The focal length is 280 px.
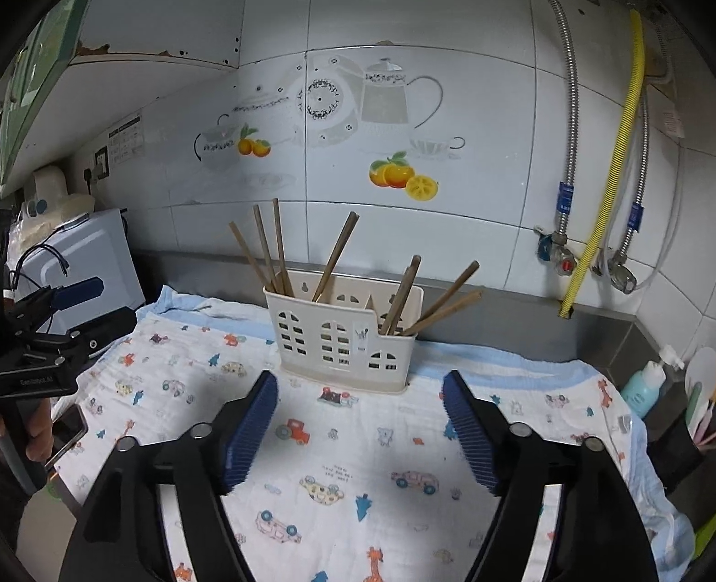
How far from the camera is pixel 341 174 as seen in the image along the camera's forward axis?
1.292 feet

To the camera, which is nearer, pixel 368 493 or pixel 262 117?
pixel 368 493

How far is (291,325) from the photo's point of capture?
0.355 m

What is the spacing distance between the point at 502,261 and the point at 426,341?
18.4 cm

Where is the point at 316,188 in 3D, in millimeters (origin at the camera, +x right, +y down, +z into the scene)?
(-64, -158, 414)

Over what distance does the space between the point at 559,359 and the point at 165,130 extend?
2.931 ft

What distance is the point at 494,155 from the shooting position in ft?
1.068

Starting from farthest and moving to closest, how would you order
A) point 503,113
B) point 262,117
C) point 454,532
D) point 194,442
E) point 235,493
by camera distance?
1. point 262,117
2. point 503,113
3. point 235,493
4. point 454,532
5. point 194,442

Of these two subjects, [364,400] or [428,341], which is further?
[428,341]

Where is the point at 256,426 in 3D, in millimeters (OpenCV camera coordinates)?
(-36, 48, 87)

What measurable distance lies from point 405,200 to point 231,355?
14.63 inches

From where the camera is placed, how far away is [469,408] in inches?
3.34

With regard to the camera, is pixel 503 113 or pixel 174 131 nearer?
pixel 503 113

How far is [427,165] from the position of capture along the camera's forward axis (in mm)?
359

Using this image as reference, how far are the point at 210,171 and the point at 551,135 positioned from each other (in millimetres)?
562

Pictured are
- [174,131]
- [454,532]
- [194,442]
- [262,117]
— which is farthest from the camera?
[174,131]

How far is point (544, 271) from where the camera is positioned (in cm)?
38.3

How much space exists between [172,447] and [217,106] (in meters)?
0.515

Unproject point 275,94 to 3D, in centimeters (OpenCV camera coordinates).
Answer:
(-12.7, -30.7, 34.6)

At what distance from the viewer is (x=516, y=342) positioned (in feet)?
1.404

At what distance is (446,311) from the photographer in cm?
26.6

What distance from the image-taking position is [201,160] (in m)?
0.425

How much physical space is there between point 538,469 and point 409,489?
10.52 inches
